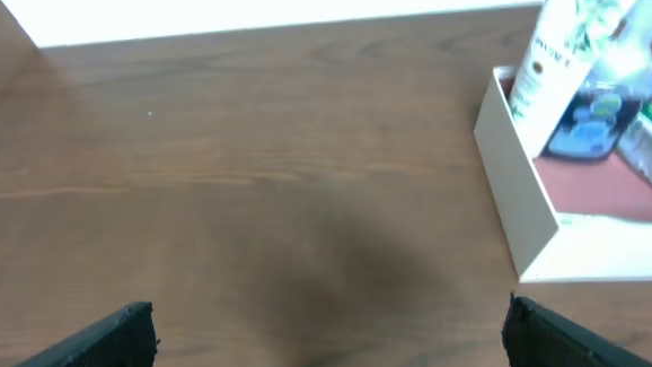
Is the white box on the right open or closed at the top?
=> Open at the top
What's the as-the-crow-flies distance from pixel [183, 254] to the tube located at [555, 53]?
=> Roughly 38.7 cm
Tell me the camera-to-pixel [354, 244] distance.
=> Roughly 36.7 cm
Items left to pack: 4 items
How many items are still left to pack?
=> There are 4 items left to pack.
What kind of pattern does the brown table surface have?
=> It has a wood-grain pattern with darker and lighter streaks.
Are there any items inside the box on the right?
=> Yes, there are
